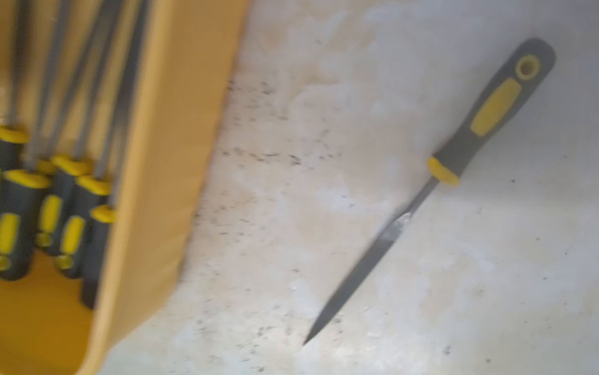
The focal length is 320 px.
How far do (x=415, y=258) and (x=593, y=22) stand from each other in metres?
0.12

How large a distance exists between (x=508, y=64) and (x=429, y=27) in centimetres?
3.7

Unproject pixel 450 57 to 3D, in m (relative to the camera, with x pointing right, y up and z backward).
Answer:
(0.068, 0.053, -0.143)

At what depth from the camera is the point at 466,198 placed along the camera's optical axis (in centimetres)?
14.6

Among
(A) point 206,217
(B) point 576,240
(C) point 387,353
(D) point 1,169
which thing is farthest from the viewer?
(D) point 1,169

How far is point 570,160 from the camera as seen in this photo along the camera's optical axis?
13.0cm

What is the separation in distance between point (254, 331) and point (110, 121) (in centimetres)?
14.2

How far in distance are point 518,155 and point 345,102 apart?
0.08 metres

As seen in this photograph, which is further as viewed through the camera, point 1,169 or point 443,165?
point 1,169

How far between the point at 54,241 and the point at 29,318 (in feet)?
0.14

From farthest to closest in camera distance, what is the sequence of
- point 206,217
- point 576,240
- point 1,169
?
point 1,169
point 206,217
point 576,240

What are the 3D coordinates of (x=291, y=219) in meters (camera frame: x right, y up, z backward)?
(-0.003, -0.017, -0.177)

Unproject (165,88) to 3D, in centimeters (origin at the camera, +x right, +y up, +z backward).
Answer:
(-4.4, 3.0, -12.0)

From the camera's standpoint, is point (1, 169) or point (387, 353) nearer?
point (387, 353)

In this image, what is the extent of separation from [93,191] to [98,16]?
88mm

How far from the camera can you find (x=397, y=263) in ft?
0.53

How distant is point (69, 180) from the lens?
0.673 feet

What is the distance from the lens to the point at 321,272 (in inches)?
6.89

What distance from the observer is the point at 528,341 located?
5.61 inches

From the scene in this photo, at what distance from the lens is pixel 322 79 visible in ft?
0.54

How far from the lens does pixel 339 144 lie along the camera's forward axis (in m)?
0.16

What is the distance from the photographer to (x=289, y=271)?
18.2 centimetres

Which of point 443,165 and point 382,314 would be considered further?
point 382,314
